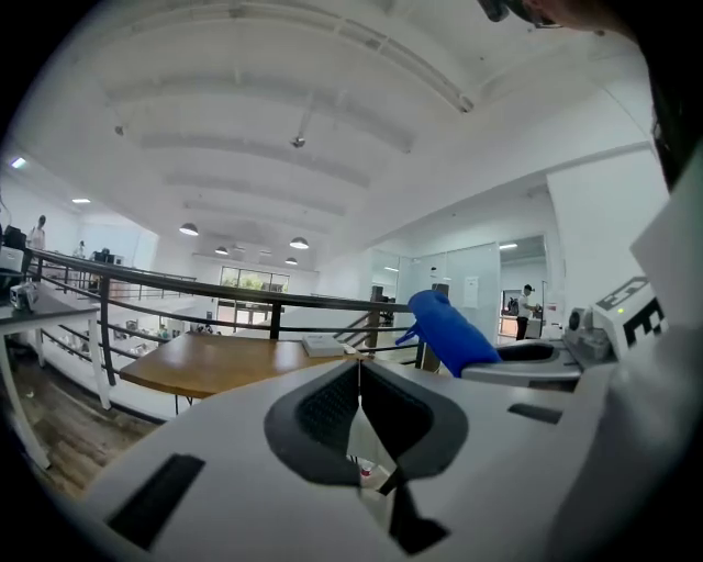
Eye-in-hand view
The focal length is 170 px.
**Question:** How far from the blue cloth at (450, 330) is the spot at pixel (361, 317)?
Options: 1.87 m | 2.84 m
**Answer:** 2.84 m

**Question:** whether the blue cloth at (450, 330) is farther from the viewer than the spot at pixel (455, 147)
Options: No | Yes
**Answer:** No

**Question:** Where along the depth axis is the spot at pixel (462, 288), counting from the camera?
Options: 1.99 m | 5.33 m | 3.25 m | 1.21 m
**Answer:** 3.25 m

